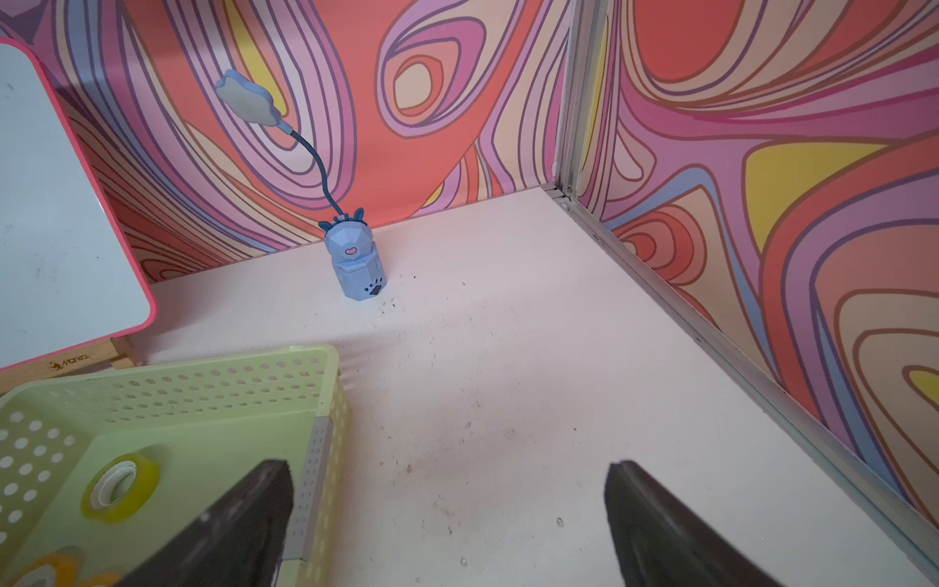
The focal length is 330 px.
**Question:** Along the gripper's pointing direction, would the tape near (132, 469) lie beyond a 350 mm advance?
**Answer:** no

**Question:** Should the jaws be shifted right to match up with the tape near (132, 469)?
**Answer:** no

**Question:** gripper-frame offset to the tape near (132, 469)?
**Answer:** left 308 mm, then down 191 mm, then forward 143 mm

